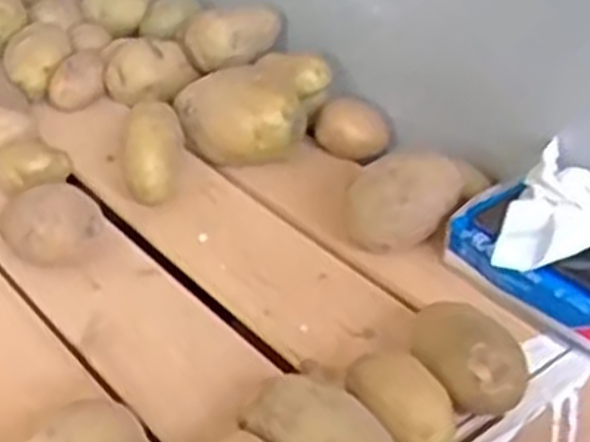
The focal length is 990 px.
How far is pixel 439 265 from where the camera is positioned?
742mm

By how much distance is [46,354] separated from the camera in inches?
27.37

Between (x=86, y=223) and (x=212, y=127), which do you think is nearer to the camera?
(x=86, y=223)

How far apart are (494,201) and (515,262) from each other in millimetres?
55

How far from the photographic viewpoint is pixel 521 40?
0.79 meters

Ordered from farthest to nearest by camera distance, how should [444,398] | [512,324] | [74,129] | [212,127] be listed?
[74,129] > [212,127] > [512,324] > [444,398]

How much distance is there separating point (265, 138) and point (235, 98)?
0.135 ft

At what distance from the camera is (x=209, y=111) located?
2.738ft

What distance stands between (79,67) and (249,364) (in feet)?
1.26

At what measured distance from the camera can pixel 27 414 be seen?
25.28 inches

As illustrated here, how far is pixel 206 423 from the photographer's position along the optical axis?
64.0 cm

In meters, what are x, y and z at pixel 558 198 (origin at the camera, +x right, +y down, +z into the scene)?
(0.174, -0.015, 0.684)

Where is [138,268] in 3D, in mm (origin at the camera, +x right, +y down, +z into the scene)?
(-120, 36, 749)

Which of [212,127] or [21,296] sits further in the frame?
[212,127]

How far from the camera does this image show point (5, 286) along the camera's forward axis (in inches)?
29.64

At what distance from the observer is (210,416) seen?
64.5cm

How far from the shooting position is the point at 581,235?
683 millimetres

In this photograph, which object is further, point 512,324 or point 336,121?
point 336,121

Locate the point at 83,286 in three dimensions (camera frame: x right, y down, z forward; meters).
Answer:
(-0.163, 0.050, 0.749)

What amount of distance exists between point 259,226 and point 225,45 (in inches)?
7.93

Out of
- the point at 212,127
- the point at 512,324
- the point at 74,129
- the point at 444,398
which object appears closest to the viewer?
the point at 444,398

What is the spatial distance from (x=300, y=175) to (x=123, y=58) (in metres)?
0.22

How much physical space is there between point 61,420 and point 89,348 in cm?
16.0
